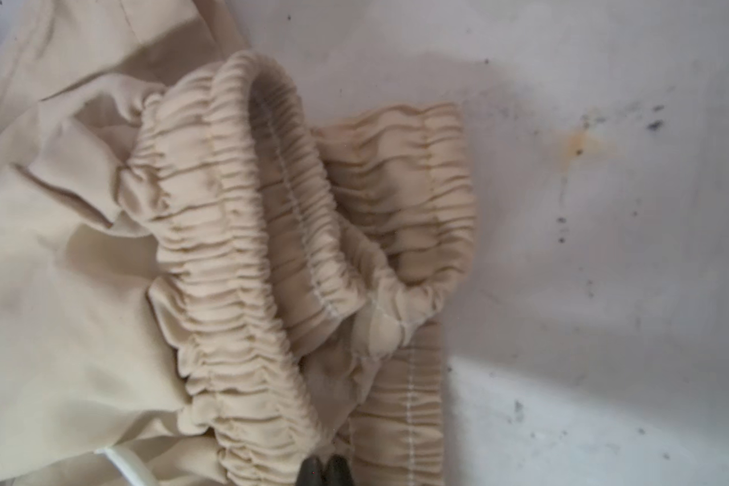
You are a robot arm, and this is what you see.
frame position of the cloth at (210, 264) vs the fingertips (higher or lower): higher
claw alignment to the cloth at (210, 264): left 25 millimetres, up 46 millimetres
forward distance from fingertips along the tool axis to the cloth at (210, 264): 18 millimetres
